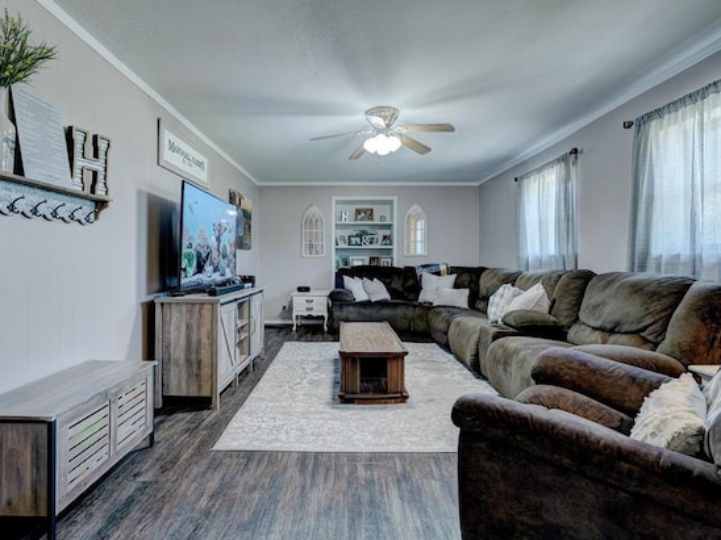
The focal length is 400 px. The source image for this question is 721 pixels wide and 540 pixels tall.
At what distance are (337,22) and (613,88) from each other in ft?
7.77

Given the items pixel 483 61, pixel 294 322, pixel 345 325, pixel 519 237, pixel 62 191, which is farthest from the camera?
pixel 294 322

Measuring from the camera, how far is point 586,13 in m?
2.23

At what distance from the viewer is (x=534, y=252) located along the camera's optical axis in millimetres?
4949

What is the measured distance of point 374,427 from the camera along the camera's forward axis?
2734 millimetres

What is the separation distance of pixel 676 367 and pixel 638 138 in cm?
203

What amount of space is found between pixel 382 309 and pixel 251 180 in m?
3.02

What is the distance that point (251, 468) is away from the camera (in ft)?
7.15

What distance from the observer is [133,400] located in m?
2.12

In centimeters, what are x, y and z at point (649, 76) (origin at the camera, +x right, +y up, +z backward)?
(210, 142, -302)

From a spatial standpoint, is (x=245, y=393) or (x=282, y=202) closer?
(x=245, y=393)

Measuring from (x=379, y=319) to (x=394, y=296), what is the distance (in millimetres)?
648

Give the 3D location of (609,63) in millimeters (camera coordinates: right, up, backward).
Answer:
(1709, 1424, -2828)

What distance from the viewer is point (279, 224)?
23.0ft

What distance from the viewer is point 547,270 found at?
456 cm

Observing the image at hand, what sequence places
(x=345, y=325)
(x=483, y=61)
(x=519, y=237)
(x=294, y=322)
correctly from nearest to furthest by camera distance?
(x=483, y=61) < (x=345, y=325) < (x=519, y=237) < (x=294, y=322)

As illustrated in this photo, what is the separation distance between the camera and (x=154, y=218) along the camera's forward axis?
10.3 ft

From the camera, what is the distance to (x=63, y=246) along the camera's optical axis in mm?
2097

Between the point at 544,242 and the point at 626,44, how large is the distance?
97.3 inches

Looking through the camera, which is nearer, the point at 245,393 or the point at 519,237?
the point at 245,393

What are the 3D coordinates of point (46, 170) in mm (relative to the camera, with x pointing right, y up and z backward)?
(-1555, 495, -1873)

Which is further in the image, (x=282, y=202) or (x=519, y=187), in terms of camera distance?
(x=282, y=202)

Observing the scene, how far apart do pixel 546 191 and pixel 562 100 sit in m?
1.40
